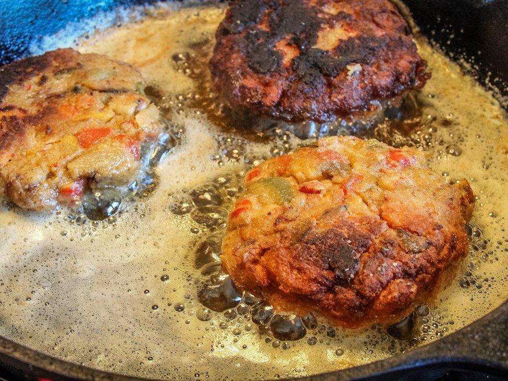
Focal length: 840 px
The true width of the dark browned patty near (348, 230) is 0.082 m.
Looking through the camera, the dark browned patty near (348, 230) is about 0.275 m away.
